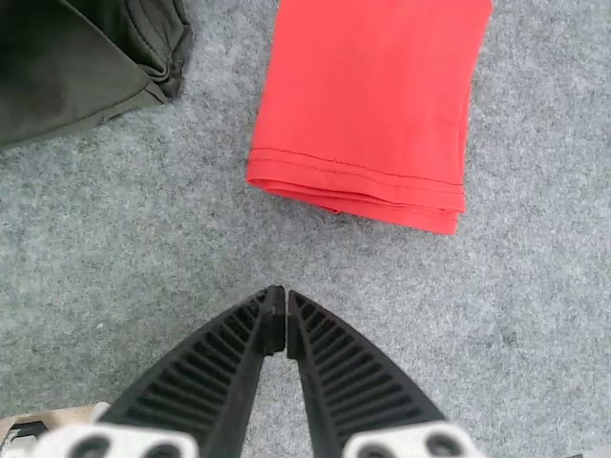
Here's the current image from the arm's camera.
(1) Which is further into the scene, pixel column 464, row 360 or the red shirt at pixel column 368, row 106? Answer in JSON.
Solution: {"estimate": "pixel column 464, row 360"}
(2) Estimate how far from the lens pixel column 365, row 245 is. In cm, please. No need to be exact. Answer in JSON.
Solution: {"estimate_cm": 29}
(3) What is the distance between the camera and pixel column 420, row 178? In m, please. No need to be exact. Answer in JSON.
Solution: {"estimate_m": 0.28}
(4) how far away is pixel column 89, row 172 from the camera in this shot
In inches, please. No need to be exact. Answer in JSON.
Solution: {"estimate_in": 9}
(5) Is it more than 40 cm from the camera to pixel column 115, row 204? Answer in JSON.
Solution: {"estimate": false}
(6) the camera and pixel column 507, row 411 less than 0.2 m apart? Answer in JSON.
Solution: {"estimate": false}
